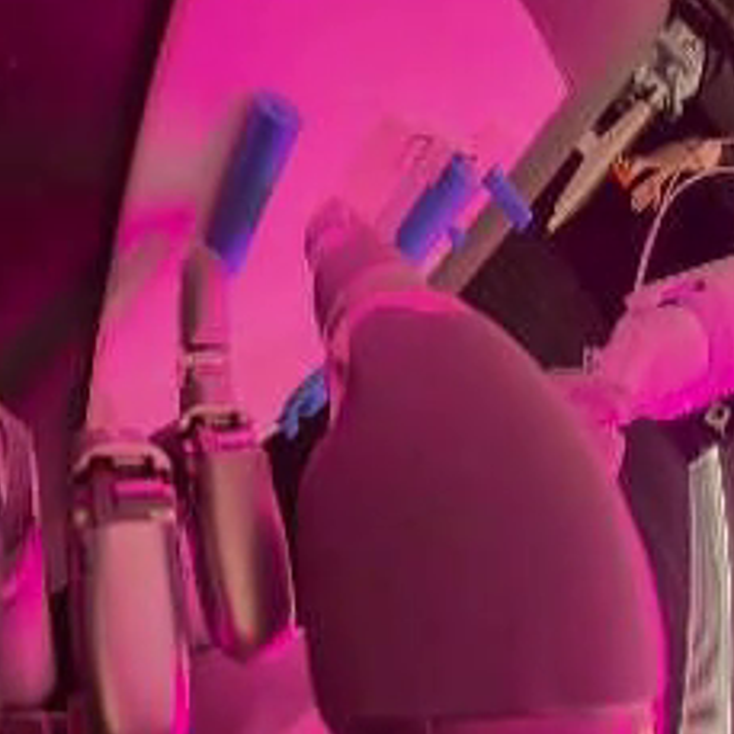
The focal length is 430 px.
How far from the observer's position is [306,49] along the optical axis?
4.55 inches

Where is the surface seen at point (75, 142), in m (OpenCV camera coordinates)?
(-0.069, -0.045, 0.083)

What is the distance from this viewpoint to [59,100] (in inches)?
2.89

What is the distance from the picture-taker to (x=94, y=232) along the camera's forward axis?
0.11 meters

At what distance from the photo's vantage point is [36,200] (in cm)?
8.4

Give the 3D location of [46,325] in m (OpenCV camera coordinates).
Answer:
(-0.101, -0.012, 0.112)

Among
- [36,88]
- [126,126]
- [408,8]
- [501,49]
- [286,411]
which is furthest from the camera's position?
[286,411]

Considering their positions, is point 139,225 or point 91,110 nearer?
point 91,110

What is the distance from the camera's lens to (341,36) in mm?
122

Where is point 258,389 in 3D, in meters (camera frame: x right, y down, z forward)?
(-0.079, 0.013, 0.305)

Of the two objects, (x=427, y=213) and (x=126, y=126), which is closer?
(x=126, y=126)

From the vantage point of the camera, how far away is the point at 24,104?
67 millimetres

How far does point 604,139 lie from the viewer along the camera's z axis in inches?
55.38

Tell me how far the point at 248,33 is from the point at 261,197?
0.04m

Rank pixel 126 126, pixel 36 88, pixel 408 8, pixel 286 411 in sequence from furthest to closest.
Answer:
pixel 286 411, pixel 408 8, pixel 126 126, pixel 36 88

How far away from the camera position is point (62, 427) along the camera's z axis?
153mm

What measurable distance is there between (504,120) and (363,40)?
189mm

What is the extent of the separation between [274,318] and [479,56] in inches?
6.15

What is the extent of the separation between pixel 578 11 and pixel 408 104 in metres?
0.17

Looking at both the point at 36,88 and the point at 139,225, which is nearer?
the point at 36,88

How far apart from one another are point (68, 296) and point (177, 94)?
0.06m

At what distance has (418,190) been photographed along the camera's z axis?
0.703 ft
